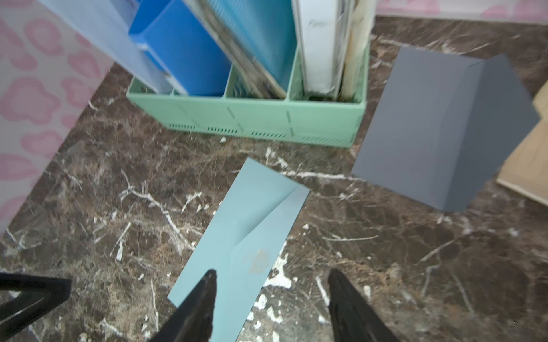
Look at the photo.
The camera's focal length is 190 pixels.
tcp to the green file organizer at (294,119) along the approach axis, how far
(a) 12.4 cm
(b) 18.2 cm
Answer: (b)
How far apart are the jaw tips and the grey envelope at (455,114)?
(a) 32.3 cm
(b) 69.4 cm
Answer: (a)
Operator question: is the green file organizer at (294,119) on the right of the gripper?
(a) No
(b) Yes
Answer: (b)
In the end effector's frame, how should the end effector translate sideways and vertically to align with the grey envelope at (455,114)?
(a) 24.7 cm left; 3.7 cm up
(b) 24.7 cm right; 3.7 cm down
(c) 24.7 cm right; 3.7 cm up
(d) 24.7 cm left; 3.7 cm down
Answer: (c)
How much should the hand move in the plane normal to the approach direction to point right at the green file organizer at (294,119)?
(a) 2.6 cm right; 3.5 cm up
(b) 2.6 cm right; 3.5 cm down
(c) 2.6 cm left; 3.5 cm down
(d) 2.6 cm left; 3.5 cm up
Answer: (a)
